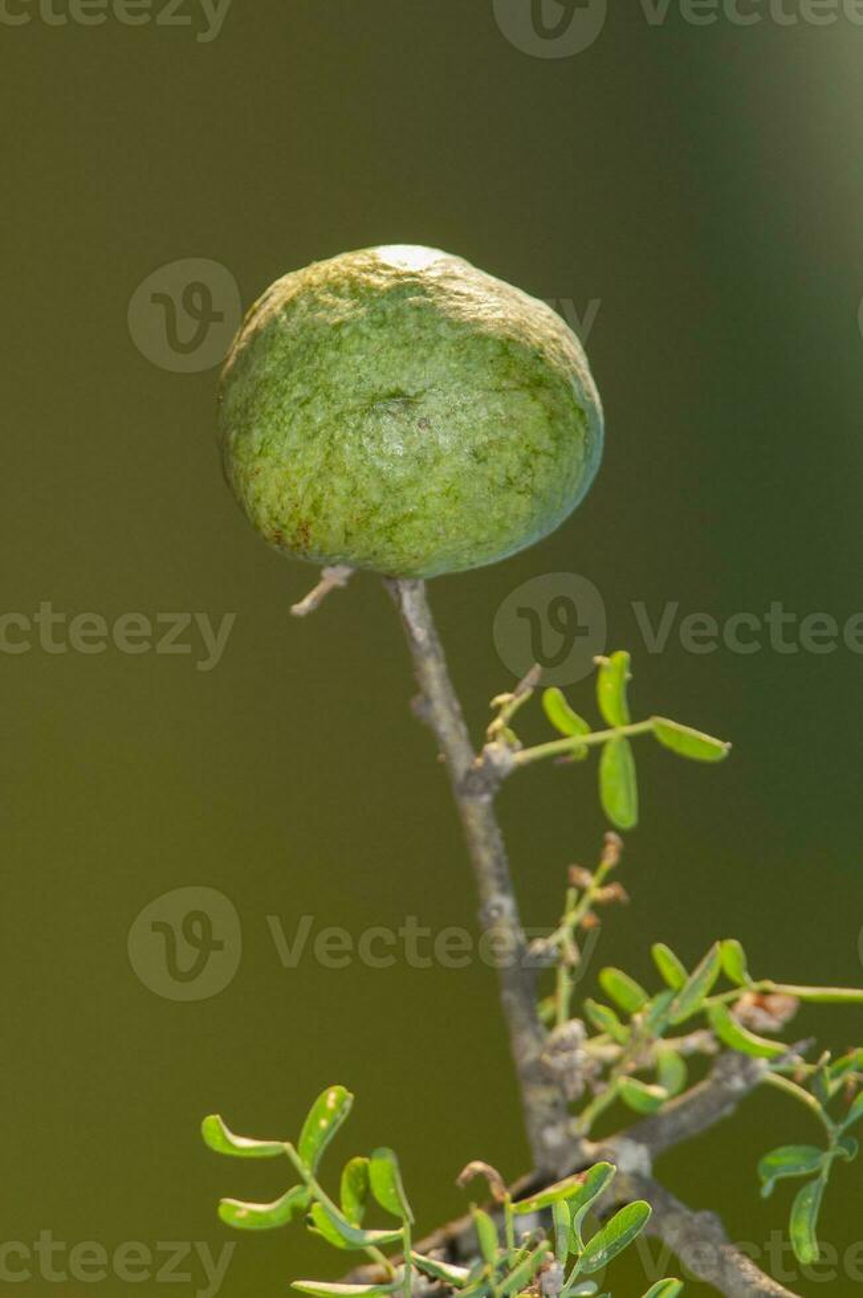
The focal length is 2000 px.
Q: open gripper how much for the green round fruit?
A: 2.7cm
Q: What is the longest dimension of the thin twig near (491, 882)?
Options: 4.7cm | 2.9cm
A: 4.7cm
